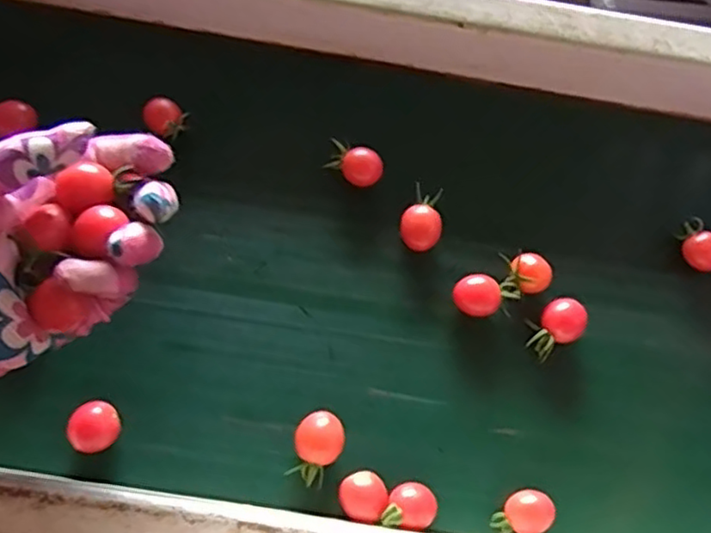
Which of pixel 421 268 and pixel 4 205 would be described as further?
pixel 421 268

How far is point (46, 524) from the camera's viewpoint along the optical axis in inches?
12.46

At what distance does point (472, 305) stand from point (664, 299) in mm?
133

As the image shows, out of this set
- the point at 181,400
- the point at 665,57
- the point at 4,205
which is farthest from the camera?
the point at 665,57

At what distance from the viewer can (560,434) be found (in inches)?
15.88

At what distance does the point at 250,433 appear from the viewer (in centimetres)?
39.0

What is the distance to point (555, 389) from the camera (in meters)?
0.410

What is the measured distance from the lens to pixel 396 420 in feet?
1.295

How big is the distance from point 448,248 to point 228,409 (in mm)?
170

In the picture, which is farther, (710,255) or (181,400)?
(710,255)

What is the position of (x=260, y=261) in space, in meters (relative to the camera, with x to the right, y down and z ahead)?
(-0.061, -0.003, 0.422)

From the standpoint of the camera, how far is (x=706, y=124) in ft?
1.539

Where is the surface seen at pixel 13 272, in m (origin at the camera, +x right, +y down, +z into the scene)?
(-0.154, 0.003, 0.298)

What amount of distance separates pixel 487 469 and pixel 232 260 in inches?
7.94

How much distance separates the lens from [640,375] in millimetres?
418

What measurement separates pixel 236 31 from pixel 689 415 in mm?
390

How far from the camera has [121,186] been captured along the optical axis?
0.314m

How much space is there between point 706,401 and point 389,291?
0.688 ft

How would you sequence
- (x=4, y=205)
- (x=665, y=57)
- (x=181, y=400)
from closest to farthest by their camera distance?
(x=4, y=205) → (x=181, y=400) → (x=665, y=57)

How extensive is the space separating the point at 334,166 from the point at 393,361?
5.13 inches

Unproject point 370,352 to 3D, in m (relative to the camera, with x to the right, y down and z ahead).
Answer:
(0.010, 0.053, 0.408)

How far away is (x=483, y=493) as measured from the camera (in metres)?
0.386
